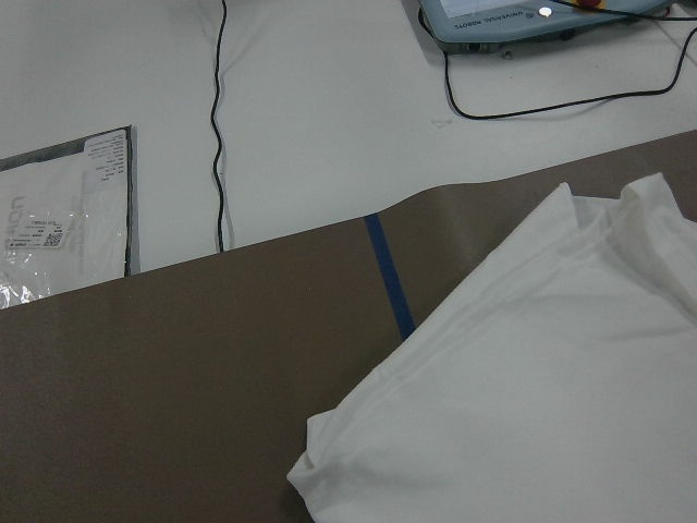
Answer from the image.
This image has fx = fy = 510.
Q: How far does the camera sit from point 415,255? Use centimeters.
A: 34.7 centimeters
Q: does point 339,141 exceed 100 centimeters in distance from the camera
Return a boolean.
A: false
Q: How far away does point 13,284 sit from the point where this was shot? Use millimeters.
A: 498 millimeters
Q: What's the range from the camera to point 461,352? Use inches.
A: 12.1 inches
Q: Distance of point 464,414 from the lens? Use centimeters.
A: 28.8 centimeters
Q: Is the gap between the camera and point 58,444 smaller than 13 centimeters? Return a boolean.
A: false
